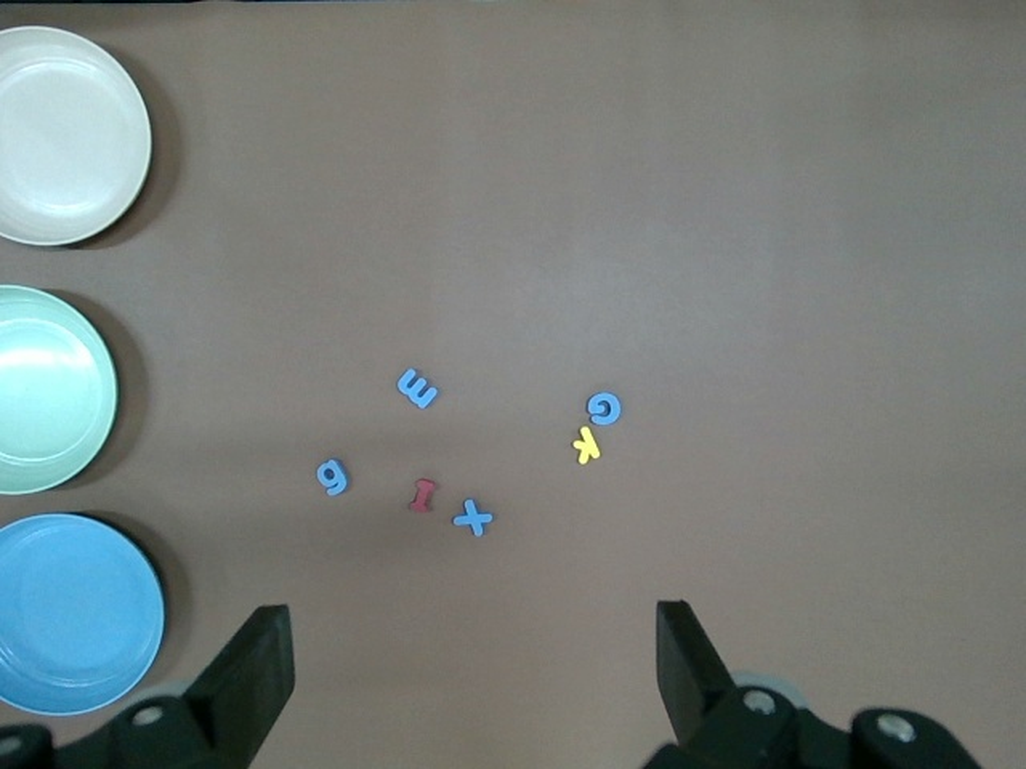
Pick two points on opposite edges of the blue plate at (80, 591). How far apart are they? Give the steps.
True span ≈ 19.0 cm
Edges: (82, 516), (82, 712)
Span in the image = 712 − 516 = 196 px
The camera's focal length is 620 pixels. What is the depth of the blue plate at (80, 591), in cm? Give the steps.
Depth = focal length × true span ÷ span in the image = 620 × 19.0 ÷ 196 = 60.1 cm
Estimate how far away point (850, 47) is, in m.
0.604
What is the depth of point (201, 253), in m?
0.605
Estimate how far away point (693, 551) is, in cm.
62.4
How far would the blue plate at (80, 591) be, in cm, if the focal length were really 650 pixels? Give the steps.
Depth = focal length × true span ÷ span in the image = 650 × 19.0 ÷ 196 = 63.0 cm
